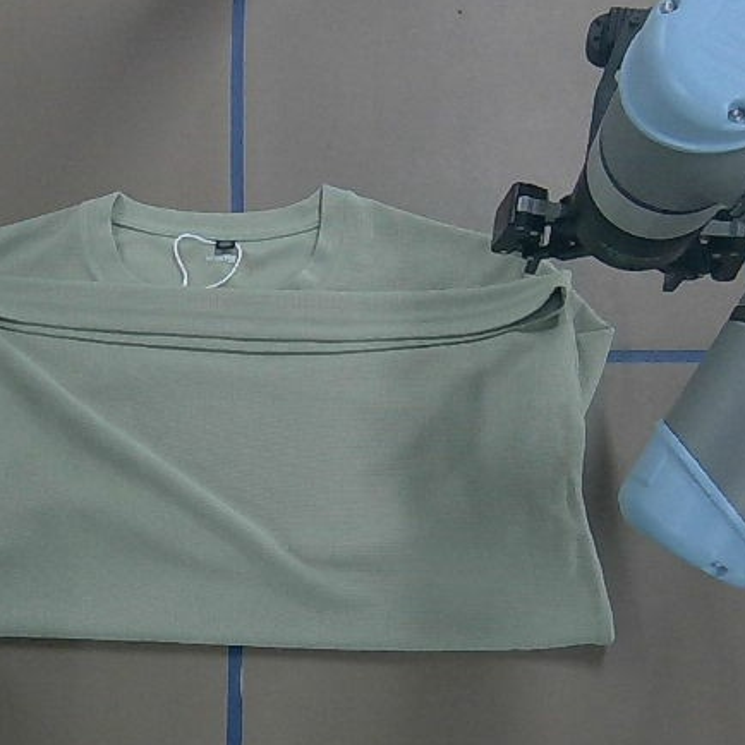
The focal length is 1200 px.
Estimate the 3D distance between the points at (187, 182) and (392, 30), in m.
0.233
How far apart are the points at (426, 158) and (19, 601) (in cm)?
47.9
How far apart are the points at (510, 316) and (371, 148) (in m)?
0.194
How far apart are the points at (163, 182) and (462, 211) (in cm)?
23.7
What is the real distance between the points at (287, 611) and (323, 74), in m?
0.461
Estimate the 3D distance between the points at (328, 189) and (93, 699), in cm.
43.4
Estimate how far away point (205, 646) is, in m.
0.818
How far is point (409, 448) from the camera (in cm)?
85.9
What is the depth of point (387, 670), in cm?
81.8
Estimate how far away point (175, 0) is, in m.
1.018
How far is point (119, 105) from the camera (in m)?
0.980
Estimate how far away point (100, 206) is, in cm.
93.2
